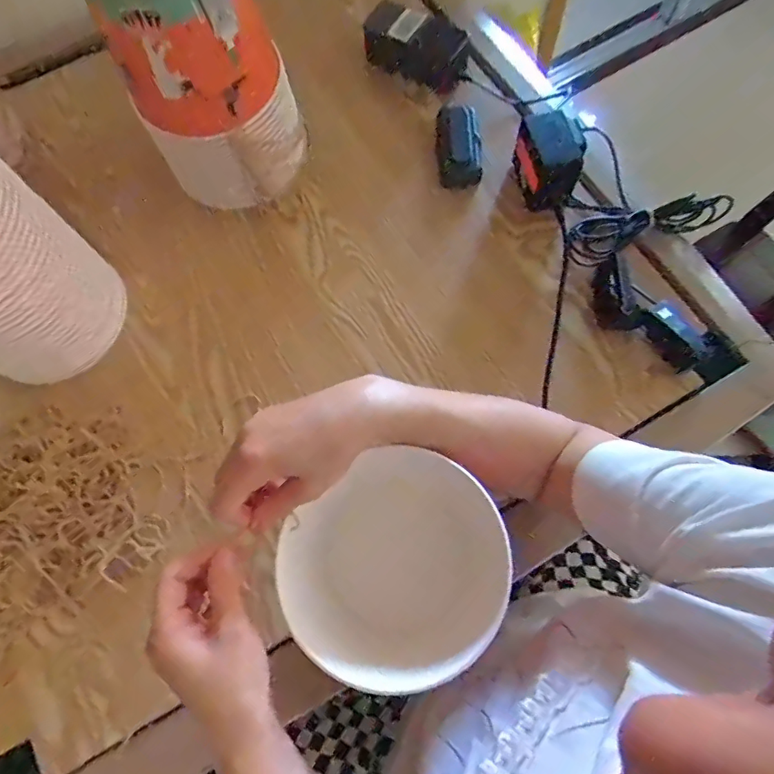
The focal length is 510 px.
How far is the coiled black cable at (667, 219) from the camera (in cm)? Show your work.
Edges: (567, 206), (734, 199)
Real size ≈ 18.7 cm
Size in pixels = √((734 - 567)² + (206 - 199)²) = 167 px
Depth = focal length × real size / size in pixels = 510 × 18.7 / 167 = 57.1 cm
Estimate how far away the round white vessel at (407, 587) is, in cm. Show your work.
Edges: (389, 446), (389, 696)
Real size ≈ 20.9 cm
Size in pixels = 696 - 446 = 250 px
Depth = focal length × real size / size in pixels = 510 × 20.9 / 250 = 42.6 cm
